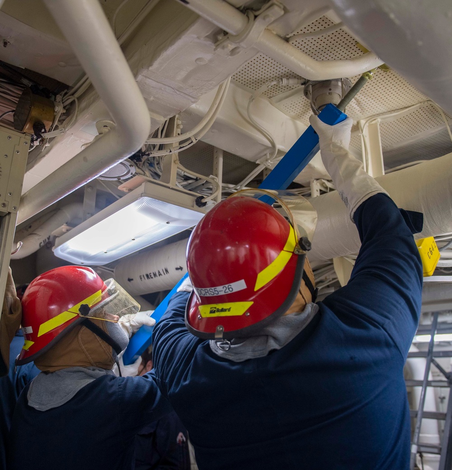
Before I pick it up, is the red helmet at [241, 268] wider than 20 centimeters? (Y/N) Y.
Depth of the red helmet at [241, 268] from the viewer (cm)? 130.8 centimeters.
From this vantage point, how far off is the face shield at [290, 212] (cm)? 143.5 centimeters.
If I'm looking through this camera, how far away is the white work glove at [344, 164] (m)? 1.523 meters.
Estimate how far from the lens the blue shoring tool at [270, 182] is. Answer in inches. 64.8 inches.
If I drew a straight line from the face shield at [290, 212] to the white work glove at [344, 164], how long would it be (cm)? 19.6 centimeters.
